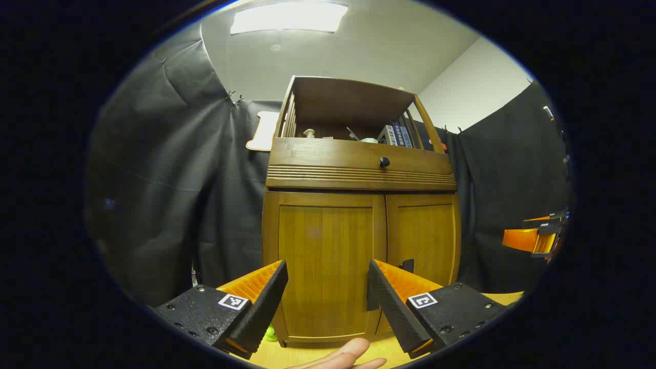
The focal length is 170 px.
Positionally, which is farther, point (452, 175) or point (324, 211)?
point (452, 175)

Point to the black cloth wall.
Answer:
(169, 169)

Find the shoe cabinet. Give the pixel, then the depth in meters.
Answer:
(359, 174), 0.343 meters

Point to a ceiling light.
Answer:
[287,18]

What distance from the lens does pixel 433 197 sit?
0.362m

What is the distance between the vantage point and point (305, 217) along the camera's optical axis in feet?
0.990

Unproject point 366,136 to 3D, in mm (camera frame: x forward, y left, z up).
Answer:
(755, -195, 287)

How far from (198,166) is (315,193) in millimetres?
468

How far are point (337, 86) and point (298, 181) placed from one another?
49.5 cm

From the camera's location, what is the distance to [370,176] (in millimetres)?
345

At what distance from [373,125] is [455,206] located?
582 millimetres

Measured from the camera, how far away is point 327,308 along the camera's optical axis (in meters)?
0.251

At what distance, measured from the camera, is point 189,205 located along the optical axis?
1.260 ft

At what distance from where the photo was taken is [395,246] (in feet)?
1.015

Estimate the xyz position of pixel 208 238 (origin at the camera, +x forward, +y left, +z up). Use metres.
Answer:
(0.468, 0.446, -0.218)

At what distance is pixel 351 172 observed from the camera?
0.342 metres

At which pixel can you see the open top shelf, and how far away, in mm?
[348,110], 656 mm

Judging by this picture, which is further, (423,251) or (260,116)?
(260,116)

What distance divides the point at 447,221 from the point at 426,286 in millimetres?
374

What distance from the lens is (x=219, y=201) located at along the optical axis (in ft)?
1.837

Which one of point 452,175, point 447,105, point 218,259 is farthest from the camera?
point 447,105

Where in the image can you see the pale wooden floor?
(318, 354)
